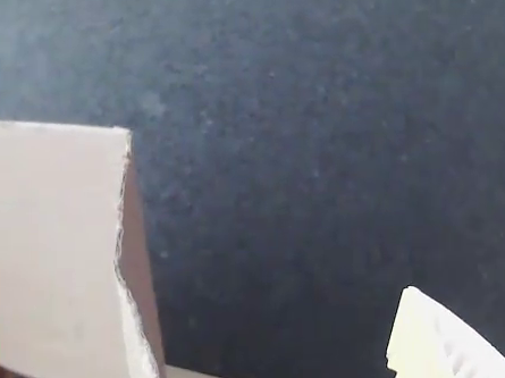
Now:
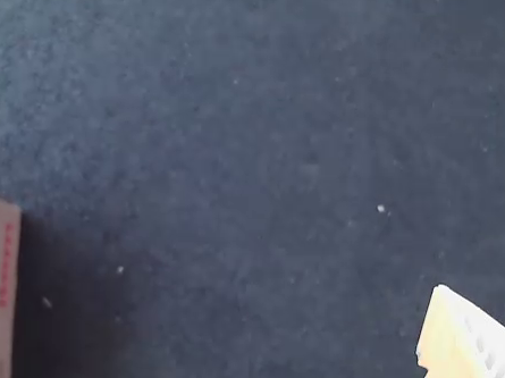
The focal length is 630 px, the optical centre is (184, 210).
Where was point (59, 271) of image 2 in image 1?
out of view
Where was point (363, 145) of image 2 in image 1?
out of view
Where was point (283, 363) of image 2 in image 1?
out of view
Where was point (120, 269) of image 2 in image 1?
out of view
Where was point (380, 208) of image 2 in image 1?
out of view
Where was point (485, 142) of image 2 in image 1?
out of view
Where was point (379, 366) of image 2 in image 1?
out of view
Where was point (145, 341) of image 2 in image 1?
out of view
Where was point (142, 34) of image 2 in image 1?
[389, 206]
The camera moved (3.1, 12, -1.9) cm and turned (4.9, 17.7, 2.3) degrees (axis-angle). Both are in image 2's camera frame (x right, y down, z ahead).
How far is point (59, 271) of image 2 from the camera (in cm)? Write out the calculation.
In image 1: out of view, so can't triangulate
Depth by eye ≈ 32.0 cm
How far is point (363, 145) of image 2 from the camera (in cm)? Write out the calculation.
In image 1: out of view, so can't triangulate
Depth by eye ≈ 31.2 cm
